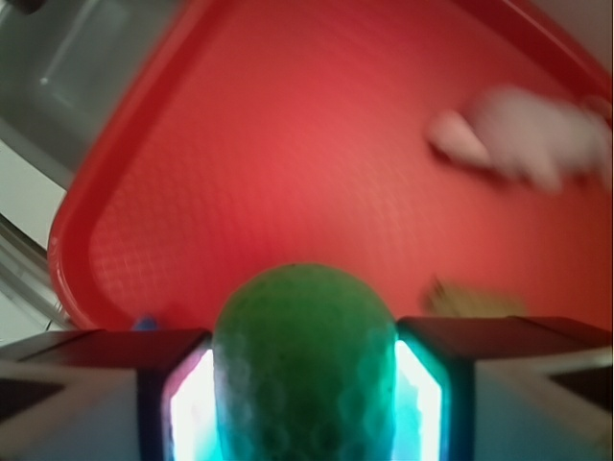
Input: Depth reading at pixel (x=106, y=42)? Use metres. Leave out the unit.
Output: 0.233
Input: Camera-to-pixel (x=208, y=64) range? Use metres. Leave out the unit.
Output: 0.185
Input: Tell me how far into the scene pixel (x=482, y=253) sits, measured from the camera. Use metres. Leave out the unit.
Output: 0.184
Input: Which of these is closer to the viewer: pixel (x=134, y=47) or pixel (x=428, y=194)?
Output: pixel (x=428, y=194)
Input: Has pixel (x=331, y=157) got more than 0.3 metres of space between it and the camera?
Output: No
